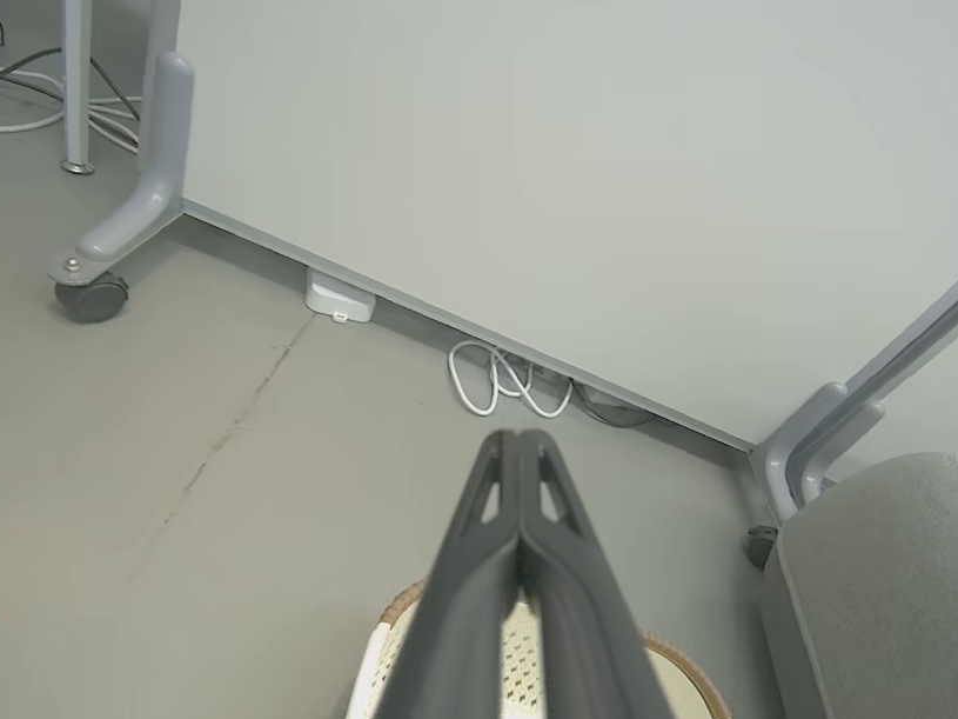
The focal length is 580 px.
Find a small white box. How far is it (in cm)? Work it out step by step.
Position in the image: (334, 298)
Opposite edges: (308, 287), (370, 315)
Size in the image = sqrt((370 - 308)^2 + (315 - 287)^2) = 68 px
Actual size: about 9.0 cm
Depth = focal length * actual size / size in the image = 580 * 9.0 / 68 = 76.8 cm
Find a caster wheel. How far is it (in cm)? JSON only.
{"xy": [94, 301], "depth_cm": 60.5}
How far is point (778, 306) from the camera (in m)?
0.78
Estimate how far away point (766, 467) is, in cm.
93.1
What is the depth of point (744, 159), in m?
0.66
